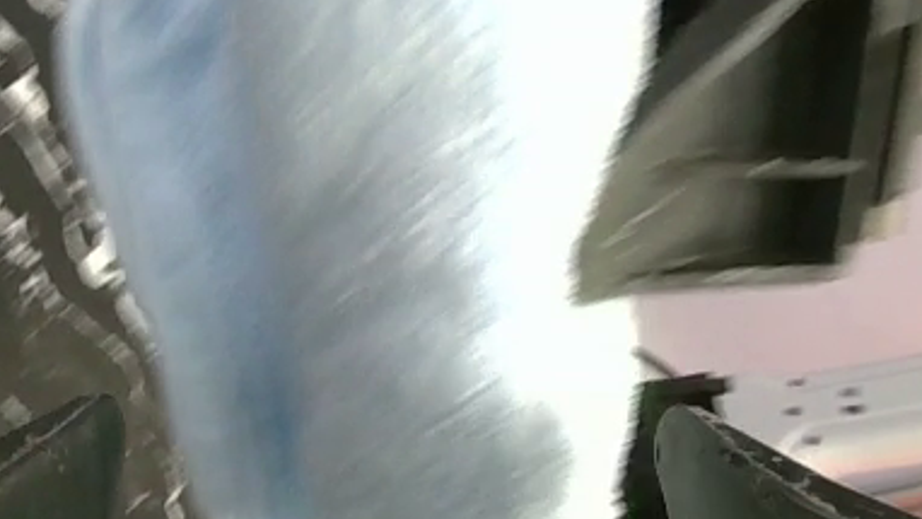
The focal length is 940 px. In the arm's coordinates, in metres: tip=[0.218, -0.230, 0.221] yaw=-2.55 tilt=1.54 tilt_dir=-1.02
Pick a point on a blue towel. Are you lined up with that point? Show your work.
Blue towel: at (343, 114)
Going straight down, the gripper lands at: (387, 425)
Offset right in the image ≈ -0.036 m
Offset up in the image ≈ 0.028 m
Image right, in the arm's axes = (cos(yaw), sin(yaw)) = (cos(-2.55), sin(-2.55)) = (-0.830, -0.558)
Image up, in the arm's axes = (-sin(yaw), cos(yaw)) = (0.558, -0.830)
Move = offset right × image right + offset up × image up = -0.036 × (-0.830, -0.558) + 0.028 × (0.558, -0.830) = (0.046, -0.003) m
Target = tip + move = (0.218, -0.230) + (0.046, -0.003) = (0.264, -0.233) m
Length of the move = √(0.046² + (-0.003)²) = 0.046 m
Lined up (within 0.02 m)? 0.046 ≥ 0.02, so no
